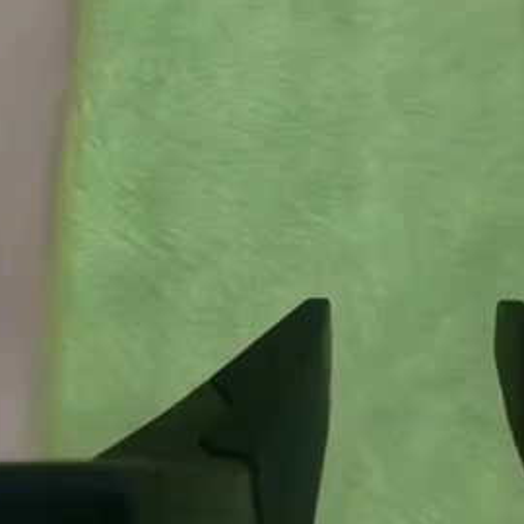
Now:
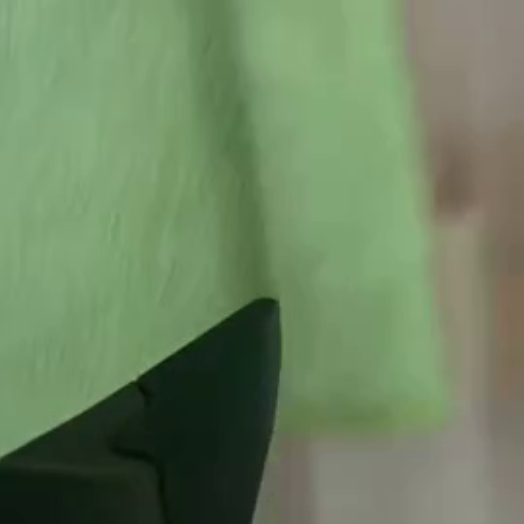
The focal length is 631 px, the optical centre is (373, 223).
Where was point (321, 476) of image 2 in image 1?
out of view
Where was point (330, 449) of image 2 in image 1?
out of view
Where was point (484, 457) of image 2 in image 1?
out of view
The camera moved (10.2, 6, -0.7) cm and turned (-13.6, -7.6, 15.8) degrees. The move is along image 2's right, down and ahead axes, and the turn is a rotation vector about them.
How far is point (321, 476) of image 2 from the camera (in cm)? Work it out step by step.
Same point in image 1: out of view, so can't triangulate
Depth by eye ≈ 16.9 cm
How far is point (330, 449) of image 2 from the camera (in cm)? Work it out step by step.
Same point in image 1: out of view, so can't triangulate
Depth by eye ≈ 16.9 cm
